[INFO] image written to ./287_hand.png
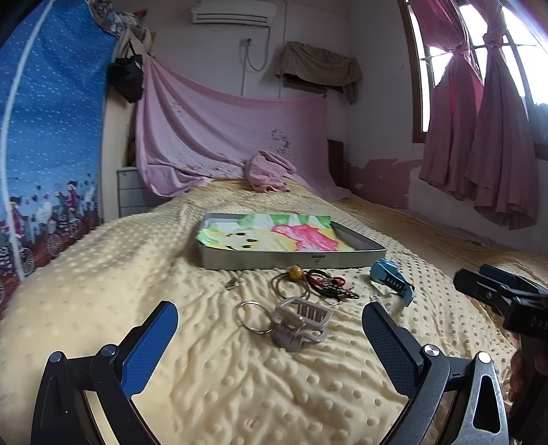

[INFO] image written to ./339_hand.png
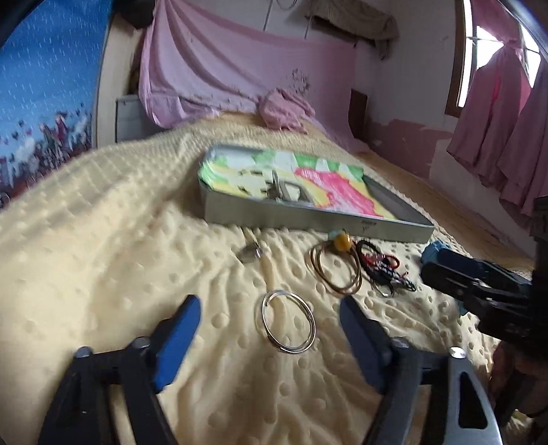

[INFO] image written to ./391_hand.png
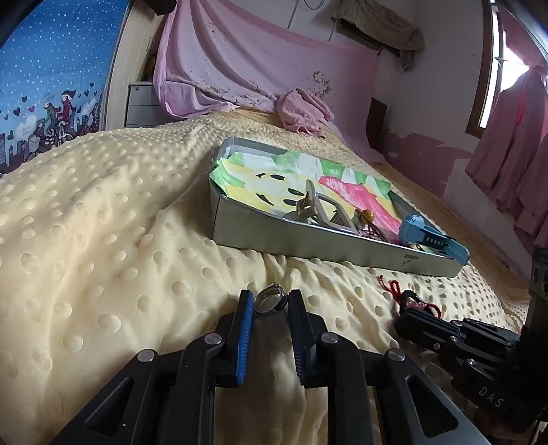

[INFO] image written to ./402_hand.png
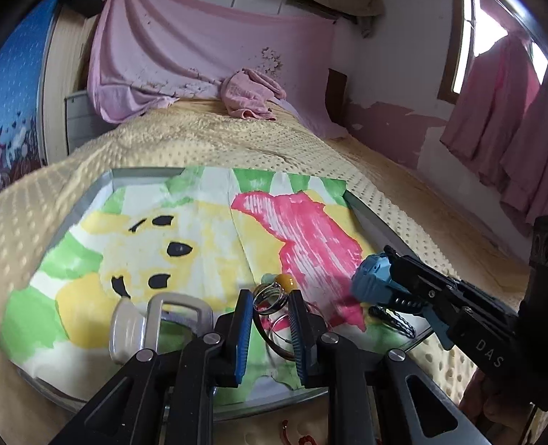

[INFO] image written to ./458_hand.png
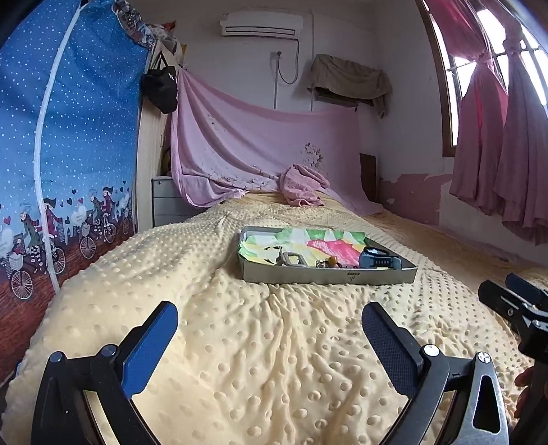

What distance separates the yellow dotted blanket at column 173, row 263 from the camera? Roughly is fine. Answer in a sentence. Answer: The image puts the yellow dotted blanket at column 173, row 263 at a depth of 0.3 meters.
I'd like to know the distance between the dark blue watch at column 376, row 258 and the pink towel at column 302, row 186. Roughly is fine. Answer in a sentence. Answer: The Euclidean distance from the dark blue watch at column 376, row 258 to the pink towel at column 302, row 186 measures 1.1 meters.
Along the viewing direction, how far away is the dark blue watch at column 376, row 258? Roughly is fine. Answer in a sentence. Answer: Looking through the camera, the dark blue watch at column 376, row 258 is about 0.4 meters away.
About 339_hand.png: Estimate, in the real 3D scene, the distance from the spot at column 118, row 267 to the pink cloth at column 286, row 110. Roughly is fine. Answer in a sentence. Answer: The Euclidean distance from the spot at column 118, row 267 to the pink cloth at column 286, row 110 measures 1.3 meters.
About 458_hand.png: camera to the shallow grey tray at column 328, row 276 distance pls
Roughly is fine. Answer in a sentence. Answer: The range from the camera to the shallow grey tray at column 328, row 276 is 0.3 meters.
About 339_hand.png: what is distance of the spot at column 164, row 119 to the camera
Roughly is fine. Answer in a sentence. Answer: The spot at column 164, row 119 lies at roughly 1.1 meters from the camera.
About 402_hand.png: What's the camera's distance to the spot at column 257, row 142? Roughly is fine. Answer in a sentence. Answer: The spot at column 257, row 142 is at a depth of 0.6 meters.
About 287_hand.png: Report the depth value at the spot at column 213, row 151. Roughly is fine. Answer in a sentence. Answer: The spot at column 213, row 151 is at a depth of 1.5 meters.
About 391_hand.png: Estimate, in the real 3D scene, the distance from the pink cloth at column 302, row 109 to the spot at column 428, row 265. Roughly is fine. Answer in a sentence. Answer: The pink cloth at column 302, row 109 and the spot at column 428, row 265 are 1.2 meters apart.
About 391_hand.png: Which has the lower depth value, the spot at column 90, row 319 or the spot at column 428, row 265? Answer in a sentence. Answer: When the spot at column 90, row 319 and the spot at column 428, row 265 are compared by distance to the camera, the closer is the spot at column 90, row 319.
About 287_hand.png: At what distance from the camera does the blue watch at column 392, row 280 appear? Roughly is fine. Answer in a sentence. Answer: From where the picture was taken, the blue watch at column 392, row 280 is about 0.3 meters away.
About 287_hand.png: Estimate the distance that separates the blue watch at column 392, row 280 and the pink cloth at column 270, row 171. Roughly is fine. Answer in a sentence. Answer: The straight-line distance between the blue watch at column 392, row 280 and the pink cloth at column 270, row 171 is 1.2 meters.
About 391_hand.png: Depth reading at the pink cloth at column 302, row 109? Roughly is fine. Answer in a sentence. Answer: The estimated depth of the pink cloth at column 302, row 109 from the camera is 1.1 meters.
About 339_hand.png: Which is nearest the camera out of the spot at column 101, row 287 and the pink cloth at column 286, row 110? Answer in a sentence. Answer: From the camera's viewpoint, the closer of the spot at column 101, row 287 and the pink cloth at column 286, row 110 is the spot at column 101, row 287.
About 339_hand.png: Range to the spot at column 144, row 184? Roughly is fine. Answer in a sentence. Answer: Measured from the camera, the spot at column 144, row 184 is 0.2 meters away.
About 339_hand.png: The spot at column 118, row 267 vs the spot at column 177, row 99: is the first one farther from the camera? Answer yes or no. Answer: No
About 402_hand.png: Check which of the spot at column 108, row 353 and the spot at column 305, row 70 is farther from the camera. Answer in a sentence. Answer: Looking at the spot at column 108, row 353 and the spot at column 305, row 70, the one further back is the spot at column 305, row 70.
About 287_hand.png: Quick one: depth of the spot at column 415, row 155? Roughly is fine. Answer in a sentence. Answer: The spot at column 415, row 155 has a depth from the camera of 1.2 meters.
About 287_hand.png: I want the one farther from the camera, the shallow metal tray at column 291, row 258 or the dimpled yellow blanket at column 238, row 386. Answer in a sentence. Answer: Depth comparison of the shallow metal tray at column 291, row 258 and the dimpled yellow blanket at column 238, row 386: the farther is the shallow metal tray.
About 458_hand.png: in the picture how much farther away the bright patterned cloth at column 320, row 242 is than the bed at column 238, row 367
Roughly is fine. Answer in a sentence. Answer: Compared with the bed at column 238, row 367, the bright patterned cloth at column 320, row 242 is farther from the lens by 0.4 meters.
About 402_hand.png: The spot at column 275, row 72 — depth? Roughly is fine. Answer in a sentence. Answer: From the lens, the spot at column 275, row 72 is about 1.3 meters away.
